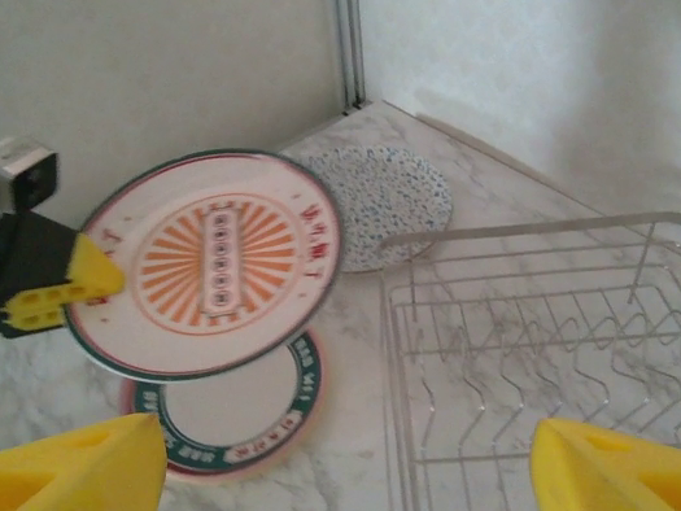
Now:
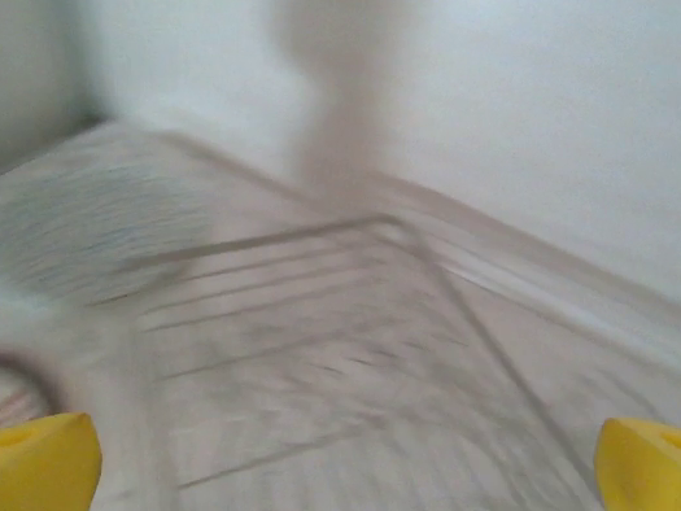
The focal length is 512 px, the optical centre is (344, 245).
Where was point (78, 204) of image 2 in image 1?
[341, 180]
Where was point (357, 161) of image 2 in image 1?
[636, 150]
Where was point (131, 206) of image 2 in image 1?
[387, 185]
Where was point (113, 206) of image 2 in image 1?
[371, 184]
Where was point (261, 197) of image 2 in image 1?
[514, 185]
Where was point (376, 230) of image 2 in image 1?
[649, 230]
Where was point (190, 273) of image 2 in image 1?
[438, 254]
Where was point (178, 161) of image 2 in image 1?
[431, 144]
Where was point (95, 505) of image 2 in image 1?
[341, 456]
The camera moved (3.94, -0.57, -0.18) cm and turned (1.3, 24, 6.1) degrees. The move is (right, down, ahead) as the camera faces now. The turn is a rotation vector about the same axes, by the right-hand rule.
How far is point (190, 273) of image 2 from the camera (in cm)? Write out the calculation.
Same point in image 1: (438, 254)
Lens distortion: small
With the camera's turn undone = (438, 254) rotated by (-1.3, -24, -6.1) degrees = (222, 267)
Disparity in x = 222 − 190 = 32 px
Pixels from centre = 222 − 344 = -122 px
Depth = (focal length × move right − pixels from centre × move ahead) ÷ disparity = (512 × 3.94 − (-122) × (-0.18)) ÷ 32 = (2017.28 − 21.96) ÷ 32 = 1995.32 ÷ 32 = 62.4 cm
